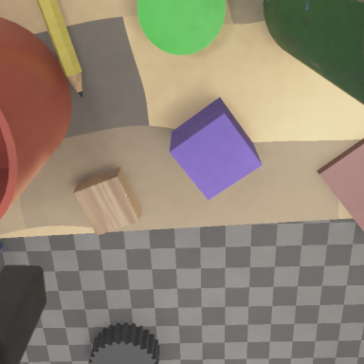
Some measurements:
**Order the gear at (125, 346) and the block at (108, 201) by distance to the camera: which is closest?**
block

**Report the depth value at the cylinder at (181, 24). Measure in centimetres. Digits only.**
18.4

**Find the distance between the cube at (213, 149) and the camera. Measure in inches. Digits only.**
7.8

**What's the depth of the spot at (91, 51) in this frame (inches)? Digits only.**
8.3

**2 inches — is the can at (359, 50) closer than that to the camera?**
No

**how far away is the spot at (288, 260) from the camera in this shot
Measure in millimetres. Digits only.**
262

